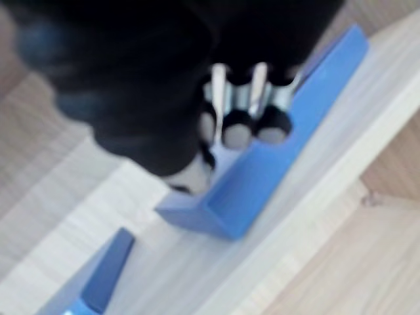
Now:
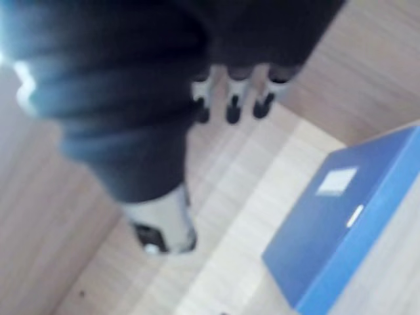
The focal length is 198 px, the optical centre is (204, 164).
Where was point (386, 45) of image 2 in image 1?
out of view
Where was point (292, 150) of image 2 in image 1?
hidden
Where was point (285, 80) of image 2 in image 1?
on the gripper
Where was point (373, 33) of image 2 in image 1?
out of view
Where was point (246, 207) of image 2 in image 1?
hidden
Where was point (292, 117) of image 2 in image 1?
hidden
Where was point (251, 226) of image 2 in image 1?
hidden
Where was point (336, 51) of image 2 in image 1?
out of view
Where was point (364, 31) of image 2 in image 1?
out of view
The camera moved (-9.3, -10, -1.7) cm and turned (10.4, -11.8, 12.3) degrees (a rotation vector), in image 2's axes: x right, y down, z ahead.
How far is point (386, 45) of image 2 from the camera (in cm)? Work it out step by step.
Same point in image 1: out of view, so can't triangulate
Depth ≈ 26.9 cm
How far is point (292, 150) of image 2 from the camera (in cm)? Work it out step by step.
Same point in image 1: hidden, so can't triangulate
Depth ≈ 52.4 cm
